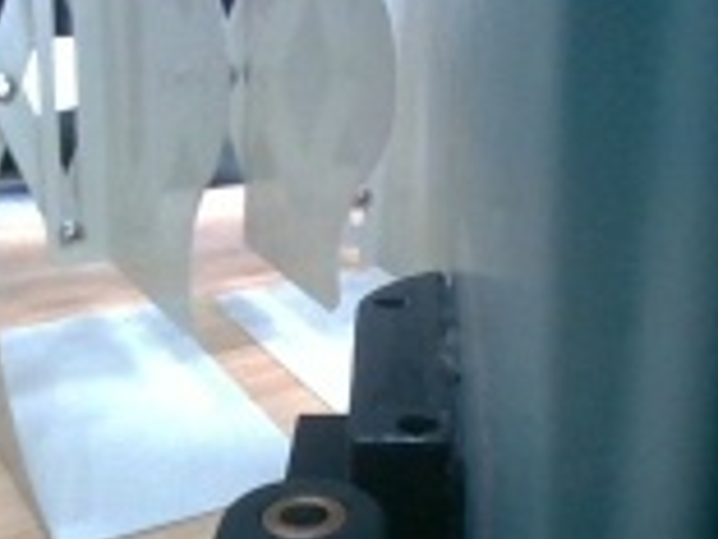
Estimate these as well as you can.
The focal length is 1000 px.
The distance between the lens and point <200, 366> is 374 mm.
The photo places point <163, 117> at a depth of 335 mm.
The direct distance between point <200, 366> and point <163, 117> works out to 94 mm.
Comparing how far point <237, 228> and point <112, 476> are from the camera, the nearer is point <112, 476>.
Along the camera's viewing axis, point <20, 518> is 286 mm out.
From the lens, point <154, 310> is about 411 mm away.
